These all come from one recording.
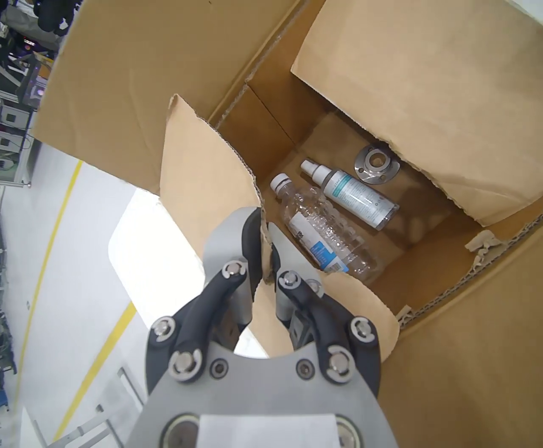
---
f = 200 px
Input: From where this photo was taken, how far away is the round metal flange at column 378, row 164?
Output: 265 millimetres.
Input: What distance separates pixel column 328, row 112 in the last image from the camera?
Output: The camera is 302 millimetres from pixel column 328, row 112 in the last image.
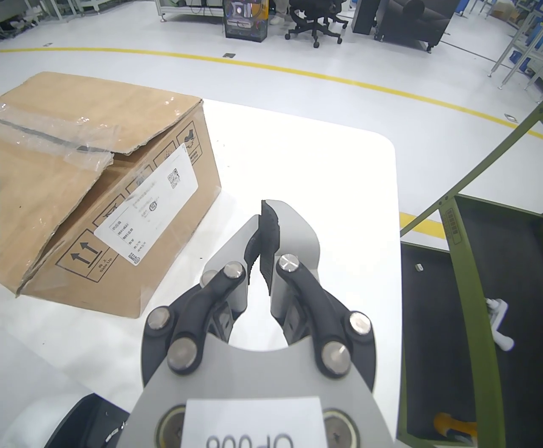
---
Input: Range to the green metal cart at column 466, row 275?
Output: Around 452 millimetres.
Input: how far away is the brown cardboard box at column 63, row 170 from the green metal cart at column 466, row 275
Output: About 749 millimetres, straight-line.
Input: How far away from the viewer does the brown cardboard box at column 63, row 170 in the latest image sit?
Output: I'd say 163 millimetres.
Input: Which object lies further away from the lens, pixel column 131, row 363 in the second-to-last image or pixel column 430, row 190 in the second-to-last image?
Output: Pixel column 131, row 363 in the second-to-last image is more distant.
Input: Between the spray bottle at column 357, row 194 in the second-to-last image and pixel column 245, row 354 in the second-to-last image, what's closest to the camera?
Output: The closer one is the spray bottle at column 357, row 194 in the second-to-last image.
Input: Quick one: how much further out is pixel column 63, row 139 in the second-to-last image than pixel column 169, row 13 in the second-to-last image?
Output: 23 millimetres behind.
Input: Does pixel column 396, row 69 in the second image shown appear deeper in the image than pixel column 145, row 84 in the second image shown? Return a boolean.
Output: true
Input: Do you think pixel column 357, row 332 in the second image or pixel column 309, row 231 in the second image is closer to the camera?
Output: Pixel column 357, row 332 in the second image is closer.
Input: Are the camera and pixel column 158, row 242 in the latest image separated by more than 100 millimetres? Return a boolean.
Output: true
